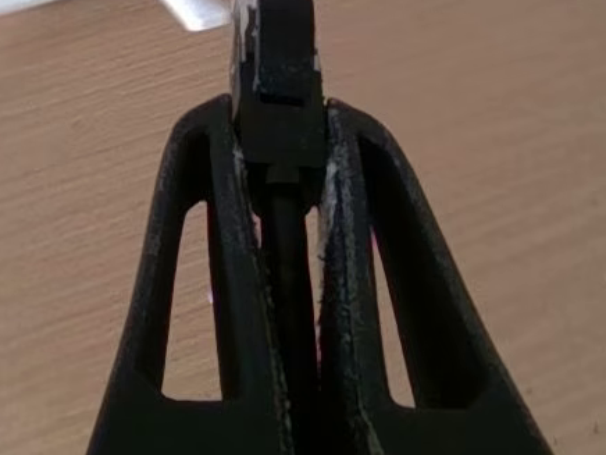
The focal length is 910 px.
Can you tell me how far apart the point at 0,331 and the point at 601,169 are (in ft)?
0.792

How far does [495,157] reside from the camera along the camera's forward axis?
1.219 feet

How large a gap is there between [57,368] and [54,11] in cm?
15.4

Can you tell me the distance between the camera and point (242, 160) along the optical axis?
10.9 cm

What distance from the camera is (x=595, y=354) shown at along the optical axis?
0.342 metres

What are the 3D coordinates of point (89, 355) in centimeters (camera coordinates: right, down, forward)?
(-7.5, 4.4, 31.4)

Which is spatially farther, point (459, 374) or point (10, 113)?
point (10, 113)

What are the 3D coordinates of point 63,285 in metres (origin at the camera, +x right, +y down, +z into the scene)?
(-0.087, 0.021, 0.323)

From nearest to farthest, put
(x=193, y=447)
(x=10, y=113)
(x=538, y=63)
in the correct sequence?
1. (x=193, y=447)
2. (x=10, y=113)
3. (x=538, y=63)

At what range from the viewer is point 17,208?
1.091 ft

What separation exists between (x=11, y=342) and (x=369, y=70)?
18.1 centimetres

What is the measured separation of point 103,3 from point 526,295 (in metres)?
0.208

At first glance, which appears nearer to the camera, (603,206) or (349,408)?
(349,408)

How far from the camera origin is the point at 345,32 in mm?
388

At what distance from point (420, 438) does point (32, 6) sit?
317mm

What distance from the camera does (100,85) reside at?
359 mm

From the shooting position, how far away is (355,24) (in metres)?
0.390

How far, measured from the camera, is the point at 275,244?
0.106 meters

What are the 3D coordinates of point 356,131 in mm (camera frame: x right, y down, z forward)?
(6, -12, 112)

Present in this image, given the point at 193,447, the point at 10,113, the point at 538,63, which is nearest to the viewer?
the point at 193,447

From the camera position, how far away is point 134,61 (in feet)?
1.204

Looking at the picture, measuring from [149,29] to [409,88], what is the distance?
0.367 ft
